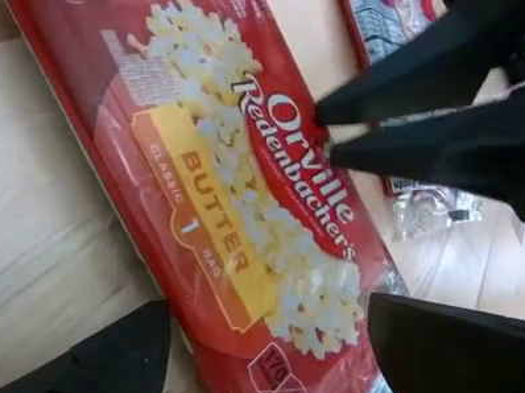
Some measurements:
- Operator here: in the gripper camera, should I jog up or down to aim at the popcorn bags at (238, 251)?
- up
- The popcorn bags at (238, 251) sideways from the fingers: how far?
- left by 0.7cm
